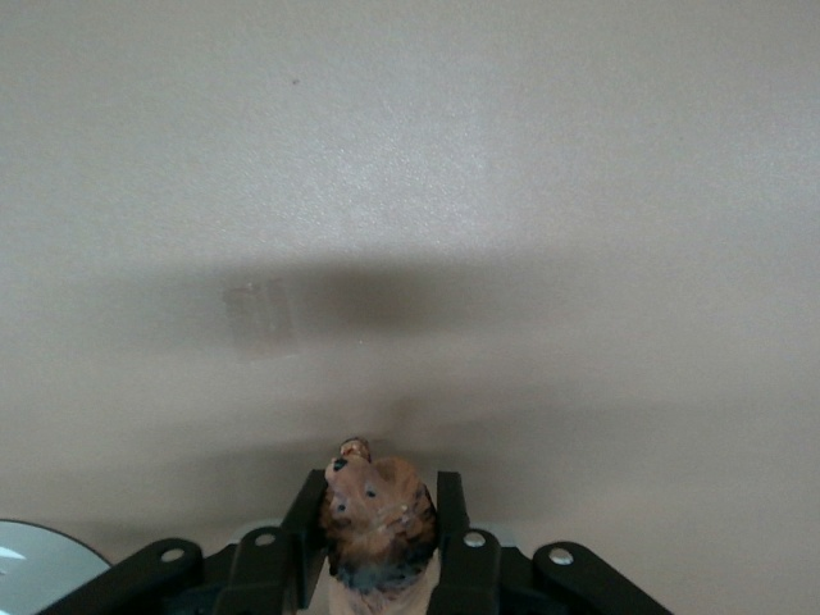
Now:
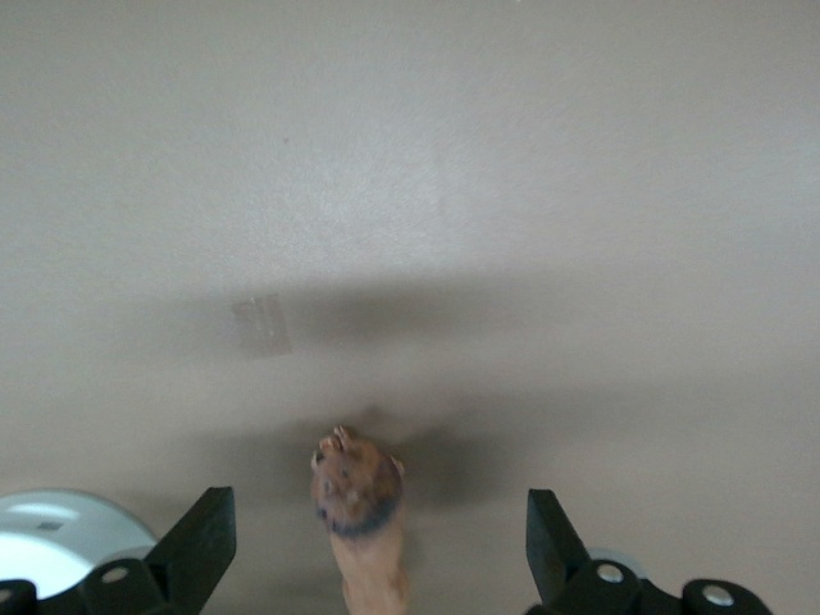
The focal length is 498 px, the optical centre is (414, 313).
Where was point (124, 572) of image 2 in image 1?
on the gripper
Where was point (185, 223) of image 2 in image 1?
[164, 186]
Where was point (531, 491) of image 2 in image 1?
on the gripper
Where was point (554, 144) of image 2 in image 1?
[633, 96]
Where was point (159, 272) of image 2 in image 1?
[131, 248]
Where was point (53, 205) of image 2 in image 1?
out of view
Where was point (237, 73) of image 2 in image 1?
out of view
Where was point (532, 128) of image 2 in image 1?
[607, 76]
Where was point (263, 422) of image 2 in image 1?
[260, 437]
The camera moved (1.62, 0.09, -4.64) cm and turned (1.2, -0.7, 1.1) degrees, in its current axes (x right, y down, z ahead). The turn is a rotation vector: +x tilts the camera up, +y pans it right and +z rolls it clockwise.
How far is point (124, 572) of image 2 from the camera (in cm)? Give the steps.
Match in image 1: it moves with the camera, so can't triangulate
Depth ~ 10.4 cm
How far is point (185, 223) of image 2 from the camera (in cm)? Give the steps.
Match in image 1: (164, 186)
Lens distortion: small
Corrected for the turn = (164, 186) rotated by (-1.2, 0.7, -1.1) degrees = (171, 202)
Parallax in y = 202 - 223 = -21 px
Pixels from centre = 202 - 313 = -111 px
Depth = (focal length * move down - pixels from centre * move ahead) / parallax = (498 * 0.09 - (-111) * (-4.64)) / (-21) = (44.82 - 515.04) / (-21) = -470.22 / (-21) = 22.4 cm
